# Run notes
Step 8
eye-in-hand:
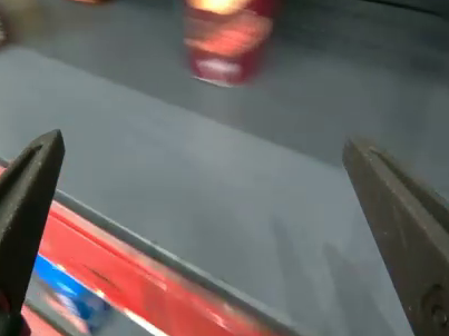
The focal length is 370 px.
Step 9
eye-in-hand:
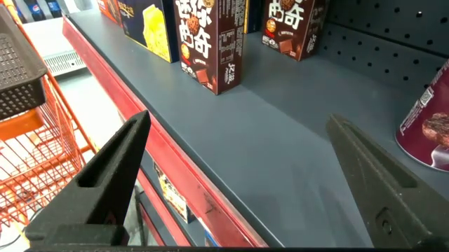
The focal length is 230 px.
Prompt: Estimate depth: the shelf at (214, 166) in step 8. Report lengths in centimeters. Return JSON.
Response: {"estimate_cm": 27.4}

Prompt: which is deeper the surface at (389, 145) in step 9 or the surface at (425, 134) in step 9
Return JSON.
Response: {"estimate": "surface at (389, 145) in step 9"}

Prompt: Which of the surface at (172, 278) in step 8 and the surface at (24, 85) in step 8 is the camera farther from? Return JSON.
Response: {"estimate": "surface at (24, 85) in step 8"}

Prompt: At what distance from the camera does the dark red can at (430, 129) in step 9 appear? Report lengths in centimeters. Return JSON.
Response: {"estimate_cm": 22.0}

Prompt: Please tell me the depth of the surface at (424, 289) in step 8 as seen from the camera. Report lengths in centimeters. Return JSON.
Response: {"estimate_cm": 9.1}

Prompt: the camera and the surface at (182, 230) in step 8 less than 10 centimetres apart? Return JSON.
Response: {"estimate": false}

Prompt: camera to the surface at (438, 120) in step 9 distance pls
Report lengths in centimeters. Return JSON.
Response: {"estimate_cm": 21.2}

